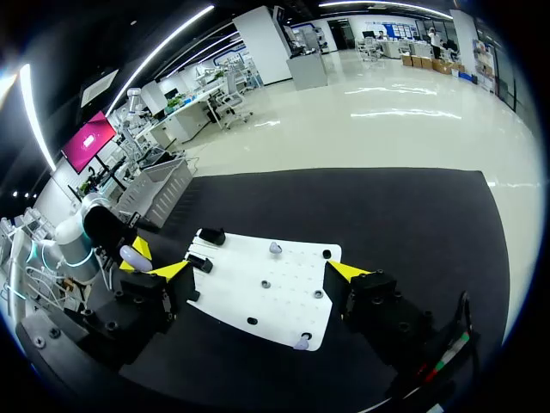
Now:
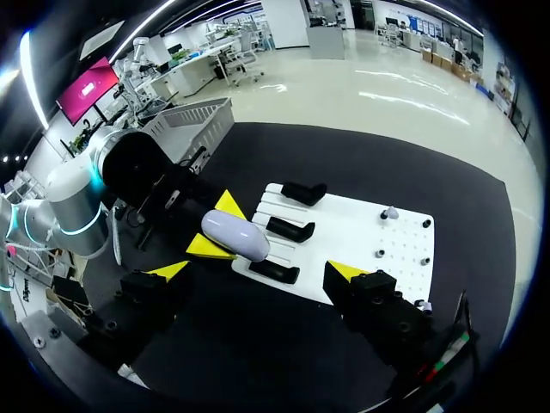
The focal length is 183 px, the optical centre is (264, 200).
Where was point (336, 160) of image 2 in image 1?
[252, 203]
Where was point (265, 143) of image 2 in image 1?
[207, 195]
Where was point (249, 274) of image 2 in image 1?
hidden
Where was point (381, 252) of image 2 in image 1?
[265, 283]
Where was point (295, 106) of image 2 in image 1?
[281, 142]
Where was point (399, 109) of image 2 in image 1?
[383, 124]
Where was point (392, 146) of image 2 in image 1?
[312, 177]
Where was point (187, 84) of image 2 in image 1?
[184, 131]
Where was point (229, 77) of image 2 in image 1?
[221, 120]
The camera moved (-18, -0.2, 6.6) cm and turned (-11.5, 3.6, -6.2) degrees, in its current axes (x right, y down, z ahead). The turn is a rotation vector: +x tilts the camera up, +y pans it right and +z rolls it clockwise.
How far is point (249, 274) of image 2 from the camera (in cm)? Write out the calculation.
Same point in image 1: hidden, so can't triangulate
Depth ≈ 24.0 cm
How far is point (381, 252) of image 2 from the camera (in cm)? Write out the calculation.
Same point in image 1: (265, 283)
Lens distortion: too large to triangulate
Depth ≈ 20.0 cm
